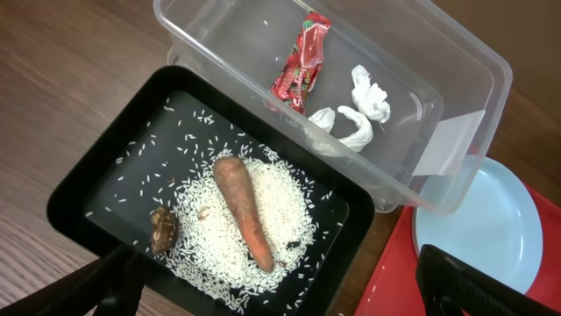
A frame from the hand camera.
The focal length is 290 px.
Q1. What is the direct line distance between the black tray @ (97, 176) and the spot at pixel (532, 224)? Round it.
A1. 52 centimeters

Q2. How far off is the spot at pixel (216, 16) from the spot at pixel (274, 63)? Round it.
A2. 9 centimeters

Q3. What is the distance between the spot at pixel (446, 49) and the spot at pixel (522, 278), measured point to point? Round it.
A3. 30 centimeters

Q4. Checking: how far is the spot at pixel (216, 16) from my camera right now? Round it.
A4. 35 centimeters

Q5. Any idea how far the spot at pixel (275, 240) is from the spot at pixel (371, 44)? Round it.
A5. 28 centimeters

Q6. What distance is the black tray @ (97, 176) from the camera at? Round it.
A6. 29 centimeters

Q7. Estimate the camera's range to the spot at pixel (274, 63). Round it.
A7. 35 centimeters

